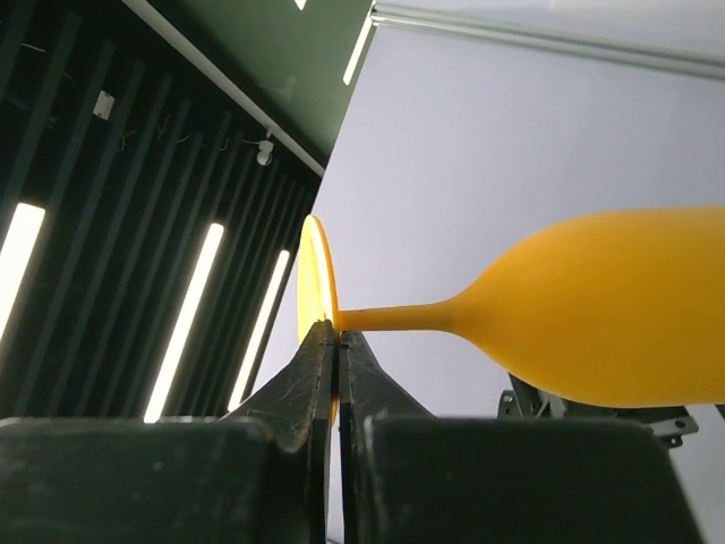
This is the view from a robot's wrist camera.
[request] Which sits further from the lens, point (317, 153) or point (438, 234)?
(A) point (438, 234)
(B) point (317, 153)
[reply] (B)
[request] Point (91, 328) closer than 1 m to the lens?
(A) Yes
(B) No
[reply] (B)
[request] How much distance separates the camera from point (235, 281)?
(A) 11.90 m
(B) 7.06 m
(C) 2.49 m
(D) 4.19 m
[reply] (C)
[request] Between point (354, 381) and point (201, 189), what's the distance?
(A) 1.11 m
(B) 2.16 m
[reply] (B)
